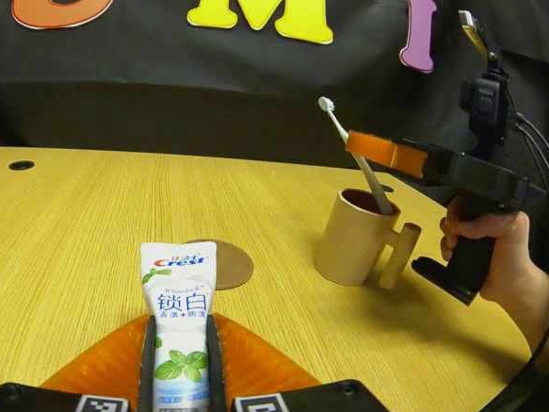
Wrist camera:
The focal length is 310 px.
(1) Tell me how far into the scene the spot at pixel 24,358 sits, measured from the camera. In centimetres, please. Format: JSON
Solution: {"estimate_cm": 13.8}
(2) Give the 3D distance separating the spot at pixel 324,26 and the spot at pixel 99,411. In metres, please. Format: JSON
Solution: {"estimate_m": 0.825}
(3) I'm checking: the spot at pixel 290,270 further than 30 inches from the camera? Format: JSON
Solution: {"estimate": false}
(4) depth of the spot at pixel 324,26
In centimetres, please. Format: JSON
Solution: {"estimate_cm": 62.8}
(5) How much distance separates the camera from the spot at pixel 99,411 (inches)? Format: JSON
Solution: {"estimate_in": 2.1}
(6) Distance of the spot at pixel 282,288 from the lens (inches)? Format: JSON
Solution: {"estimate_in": 12.2}
